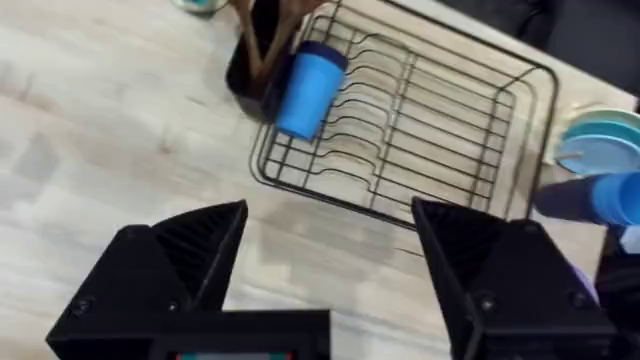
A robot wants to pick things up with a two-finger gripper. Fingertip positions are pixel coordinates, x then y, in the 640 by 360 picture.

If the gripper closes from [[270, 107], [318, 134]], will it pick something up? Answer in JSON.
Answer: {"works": false, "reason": "off_balance"}

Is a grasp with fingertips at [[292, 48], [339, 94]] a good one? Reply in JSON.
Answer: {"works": true}

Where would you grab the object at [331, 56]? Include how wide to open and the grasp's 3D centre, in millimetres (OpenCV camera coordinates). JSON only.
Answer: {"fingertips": [[285, 77], [334, 103]], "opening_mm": 75, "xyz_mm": [-19, -114, 491]}

